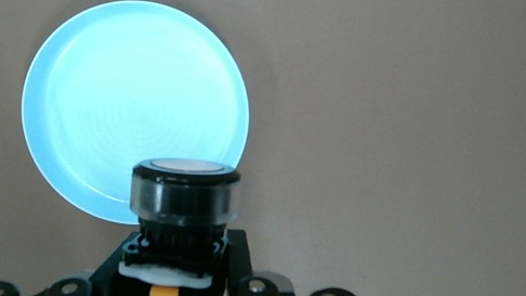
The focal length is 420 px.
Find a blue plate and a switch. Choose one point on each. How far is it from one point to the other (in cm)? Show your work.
Blue plate: pixel (131, 94), depth ~ 35.6 cm
Switch: pixel (182, 197), depth ~ 12.4 cm
Difference in the image plane ~ 7.0 cm
Depth difference = 35.6 - 12.4 = 23.2 cm
Straight-line distance = sqrt(difference in the image plane**2 + depth difference**2) = sqrt(7.0**2 + 23.2**2) = 24.2 cm
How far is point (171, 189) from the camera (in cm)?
12.5
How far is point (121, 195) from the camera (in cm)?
36.6
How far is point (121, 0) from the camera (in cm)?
34.7
